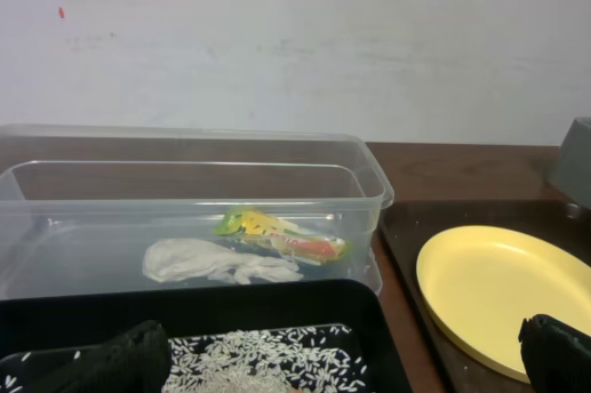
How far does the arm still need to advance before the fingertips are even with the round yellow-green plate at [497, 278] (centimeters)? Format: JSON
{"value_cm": 22.3}
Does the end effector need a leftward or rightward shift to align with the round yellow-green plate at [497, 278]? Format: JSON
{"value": "right"}
